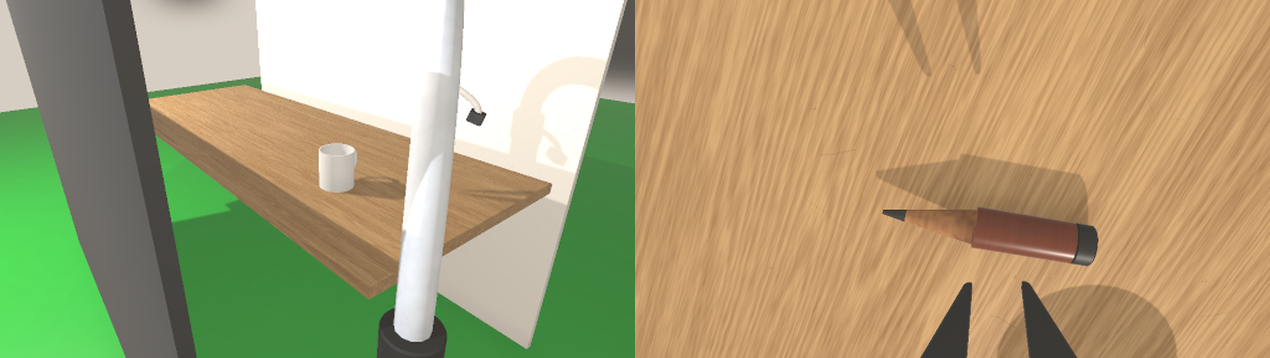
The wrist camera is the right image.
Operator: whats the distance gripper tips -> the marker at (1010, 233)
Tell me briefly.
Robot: From the end effector fingertips to the marker at (1010, 233) it is 30 mm.
